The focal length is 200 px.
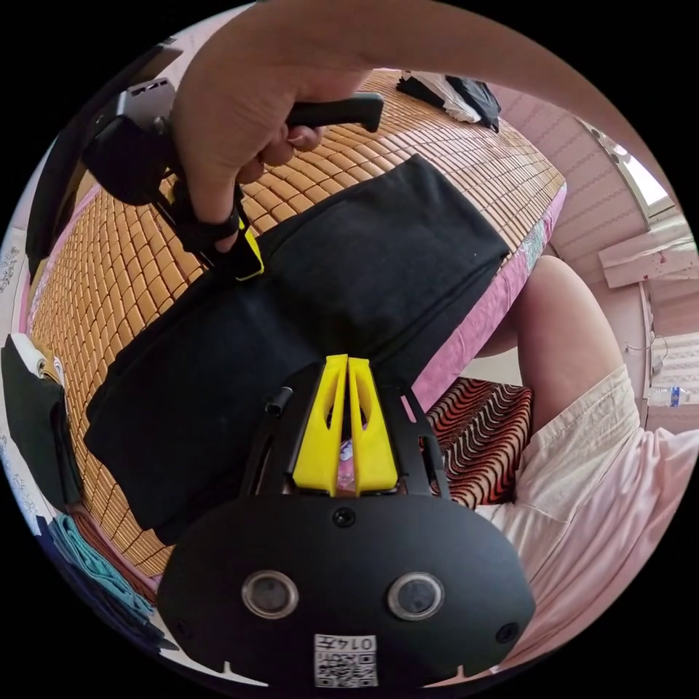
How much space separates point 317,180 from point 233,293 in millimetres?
195

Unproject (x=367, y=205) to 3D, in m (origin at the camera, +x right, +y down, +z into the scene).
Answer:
(0.019, -0.180, 0.206)

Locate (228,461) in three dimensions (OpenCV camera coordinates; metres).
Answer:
(-0.118, 0.100, 0.162)

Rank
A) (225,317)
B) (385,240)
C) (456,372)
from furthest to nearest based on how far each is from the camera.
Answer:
(456,372), (385,240), (225,317)

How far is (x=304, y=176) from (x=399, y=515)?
1.140 ft

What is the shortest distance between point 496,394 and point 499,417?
5.6cm

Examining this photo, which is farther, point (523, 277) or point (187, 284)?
point (523, 277)

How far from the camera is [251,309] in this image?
0.583 ft

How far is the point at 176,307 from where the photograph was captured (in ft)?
0.526

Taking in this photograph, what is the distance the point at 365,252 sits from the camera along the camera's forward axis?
0.201 m

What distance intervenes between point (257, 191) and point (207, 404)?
271 millimetres

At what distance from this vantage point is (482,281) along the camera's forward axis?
22.3cm

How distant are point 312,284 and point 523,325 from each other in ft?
1.288

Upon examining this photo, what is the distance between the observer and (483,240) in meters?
0.227

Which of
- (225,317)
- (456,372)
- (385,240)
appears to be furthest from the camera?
(456,372)

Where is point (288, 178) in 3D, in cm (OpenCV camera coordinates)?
(-8.7, -24.9, 21.3)

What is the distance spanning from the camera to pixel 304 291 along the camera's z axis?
7.36 inches

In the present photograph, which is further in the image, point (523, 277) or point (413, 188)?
point (523, 277)

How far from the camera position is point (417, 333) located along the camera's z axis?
0.201 m

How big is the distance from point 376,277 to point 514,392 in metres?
0.302

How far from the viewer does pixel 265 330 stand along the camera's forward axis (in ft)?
0.589

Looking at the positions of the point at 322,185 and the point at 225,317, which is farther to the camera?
the point at 322,185

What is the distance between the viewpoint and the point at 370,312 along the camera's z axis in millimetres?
193
